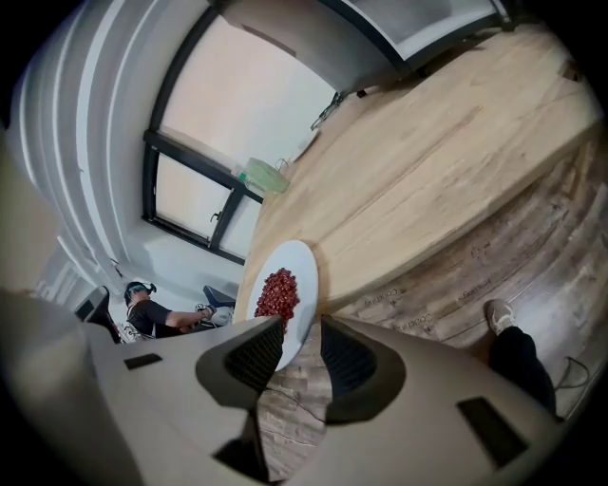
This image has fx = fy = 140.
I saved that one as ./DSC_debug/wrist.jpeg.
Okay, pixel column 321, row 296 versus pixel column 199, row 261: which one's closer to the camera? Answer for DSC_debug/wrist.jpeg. Pixel column 321, row 296, by the look of it.
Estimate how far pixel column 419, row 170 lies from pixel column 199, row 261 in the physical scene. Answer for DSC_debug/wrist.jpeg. It comes to 1.827 meters.
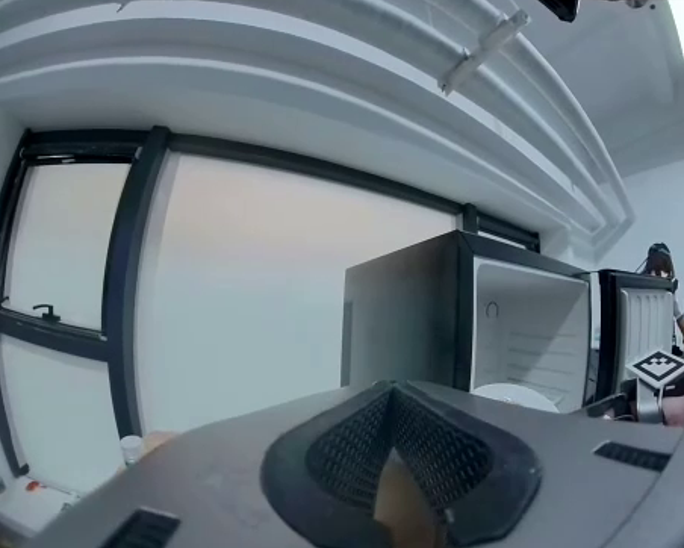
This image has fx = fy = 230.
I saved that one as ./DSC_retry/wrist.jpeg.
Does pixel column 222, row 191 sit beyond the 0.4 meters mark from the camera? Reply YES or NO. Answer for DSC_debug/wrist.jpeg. YES
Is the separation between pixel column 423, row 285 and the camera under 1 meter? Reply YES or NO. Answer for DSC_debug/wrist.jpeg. YES
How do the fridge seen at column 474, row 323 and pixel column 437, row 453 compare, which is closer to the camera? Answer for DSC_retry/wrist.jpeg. That would be pixel column 437, row 453.
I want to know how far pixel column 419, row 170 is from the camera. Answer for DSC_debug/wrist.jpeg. Approximately 0.086 meters.
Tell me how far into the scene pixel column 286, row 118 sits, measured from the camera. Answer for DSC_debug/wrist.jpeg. Approximately 0.711 meters.
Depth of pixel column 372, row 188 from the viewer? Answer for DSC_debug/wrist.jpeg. Approximately 0.121 meters.
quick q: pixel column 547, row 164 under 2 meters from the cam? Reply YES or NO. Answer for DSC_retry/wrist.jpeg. YES
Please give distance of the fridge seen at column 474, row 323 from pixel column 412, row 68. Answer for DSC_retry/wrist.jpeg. Approximately 0.981 meters.
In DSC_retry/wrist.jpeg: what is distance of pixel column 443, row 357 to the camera That's 0.192 meters.
